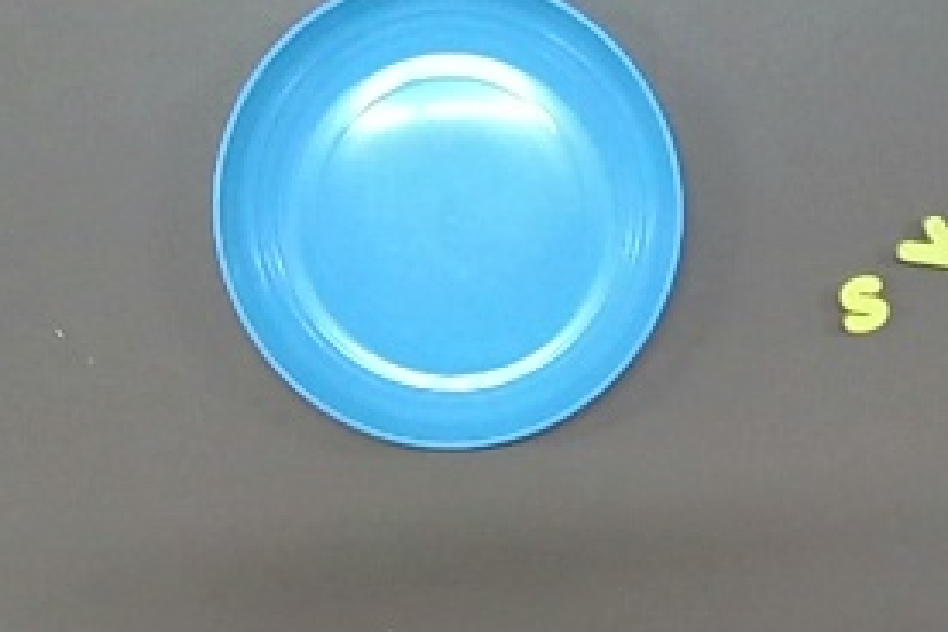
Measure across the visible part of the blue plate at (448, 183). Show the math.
Real span ≈ 19.6 cm
Edges: (218, 211), (681, 211)
Span in the image = 681 - 218 = 463 px
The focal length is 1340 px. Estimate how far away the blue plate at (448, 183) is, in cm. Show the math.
Depth = focal length · real span / span in the image = 1340 · 19.6 / 463 = 56.7 cm
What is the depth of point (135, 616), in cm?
62.6
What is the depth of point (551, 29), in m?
0.550
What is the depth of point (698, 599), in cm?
61.8
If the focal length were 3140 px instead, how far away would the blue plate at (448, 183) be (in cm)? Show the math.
Depth = focal length · real span / span in the image = 3140 · 19.6 / 463 = 132.9 cm
